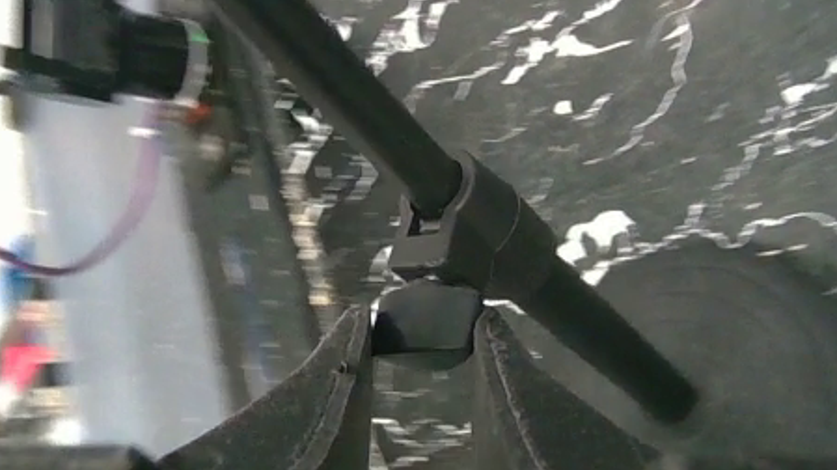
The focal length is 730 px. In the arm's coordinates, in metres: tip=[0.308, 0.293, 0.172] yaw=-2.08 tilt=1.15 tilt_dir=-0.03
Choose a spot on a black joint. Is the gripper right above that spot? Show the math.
Black joint: pixel (491, 243)
Spot straight below the gripper: (563, 317)
Gap right in the picture ≈ 0.010 m, after correcting for the viewing angle (in raw pixels, the point is left of the landing spot)
Gap up in the picture ≈ 0.016 m
Picture right, in the arm's axes = (cos(yaw), sin(yaw)) = (cos(-2.08), sin(-2.08)) = (-0.487, -0.873)
Picture up, in the arm's axes = (-sin(yaw), cos(yaw)) = (0.873, -0.487)
Move = gap right * picture right + gap up * picture up = 0.010 * (-0.487, -0.873) + 0.016 * (0.873, -0.487) = (0.009, -0.017) m
Target = tip + move = (0.308, 0.293) + (0.009, -0.017) = (0.317, 0.276) m
Length of the move = sqrt(0.009^2 + (-0.017)^2) = 0.019 m
Lined up (within 0.02 m)? 0.019 < 0.02, so yes
